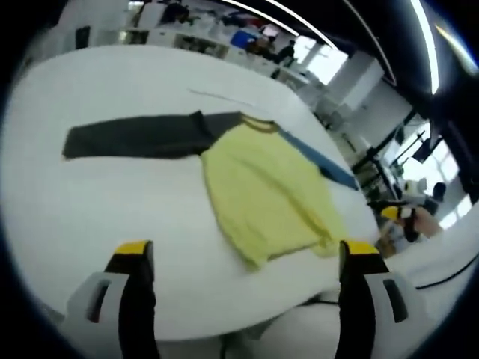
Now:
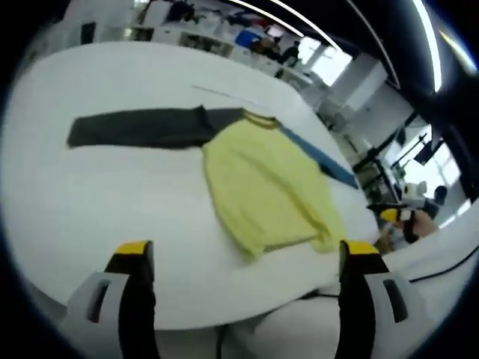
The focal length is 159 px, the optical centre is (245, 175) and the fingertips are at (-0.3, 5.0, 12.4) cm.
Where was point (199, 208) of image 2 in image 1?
[200, 218]
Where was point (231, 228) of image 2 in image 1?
[234, 239]
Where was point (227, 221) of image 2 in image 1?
[229, 230]
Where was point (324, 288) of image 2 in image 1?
[326, 291]
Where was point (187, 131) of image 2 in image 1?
[185, 138]
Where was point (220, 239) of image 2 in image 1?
[222, 249]
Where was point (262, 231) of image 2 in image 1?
[264, 239]
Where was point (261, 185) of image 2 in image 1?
[262, 192]
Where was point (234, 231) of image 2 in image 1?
[237, 243]
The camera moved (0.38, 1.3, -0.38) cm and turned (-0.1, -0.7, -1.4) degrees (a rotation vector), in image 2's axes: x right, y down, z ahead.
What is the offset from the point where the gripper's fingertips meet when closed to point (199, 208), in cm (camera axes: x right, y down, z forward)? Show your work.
Same point in image 1: (200, 218)
Lens distortion: small
With the camera's turn undone = (200, 218) rotated by (0.1, 0.7, 1.4) degrees = (201, 216)
Parallax in y = 216 - 208 = 8 px, too small to triangulate
Estimated depth ≈ 22.5 cm
Right of the camera ≈ -6.9 cm
Down from the camera ≈ 4.9 cm
Offset = (right, down, depth) - fingertips = (-6.9, 4.9, 22.5) - (-0.3, 5.0, 12.4) = (-6.6, -0.1, 10.1) cm
Between the fingers? no
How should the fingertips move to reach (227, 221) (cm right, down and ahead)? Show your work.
Same point in image 1: (229, 230)
Lens distortion: small
With the camera's turn undone = (229, 230) rotated by (0.1, 0.7, 1.4) degrees = (230, 229)
Parallax in y = 229 - 221 = 8 px, too small to triangulate
Estimated depth ≈ 22.6 cm
Right of the camera ≈ -2.6 cm
Down from the camera ≈ 6.8 cm
Offset = (right, down, depth) - fingertips = (-2.6, 6.8, 22.6) - (-0.3, 5.0, 12.4) = (-2.3, 1.8, 10.2) cm
Between the fingers? no
